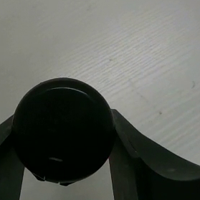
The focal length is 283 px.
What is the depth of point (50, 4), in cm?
26.0
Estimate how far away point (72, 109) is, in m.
0.109
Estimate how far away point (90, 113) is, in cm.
10.9
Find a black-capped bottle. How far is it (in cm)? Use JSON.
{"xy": [63, 125], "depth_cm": 10.8}
